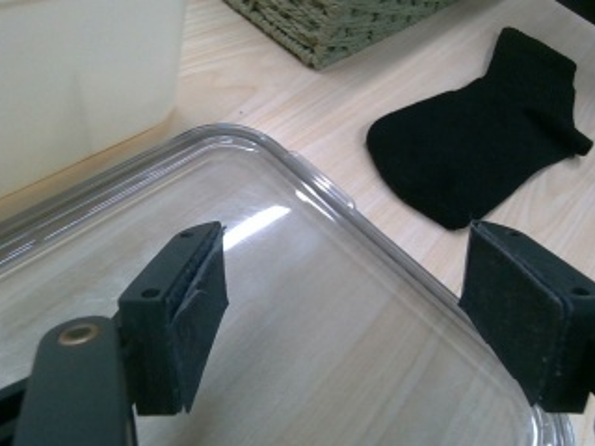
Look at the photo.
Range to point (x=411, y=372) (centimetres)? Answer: About 15.6 centimetres
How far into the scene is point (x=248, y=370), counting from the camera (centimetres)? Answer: About 14.1 centimetres
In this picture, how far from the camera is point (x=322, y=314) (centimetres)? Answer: About 16.0 centimetres
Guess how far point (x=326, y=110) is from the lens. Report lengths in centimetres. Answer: About 23.3 centimetres
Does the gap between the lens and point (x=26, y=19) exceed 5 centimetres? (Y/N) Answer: Y
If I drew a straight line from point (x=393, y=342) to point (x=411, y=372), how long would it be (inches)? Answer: About 0.5 inches
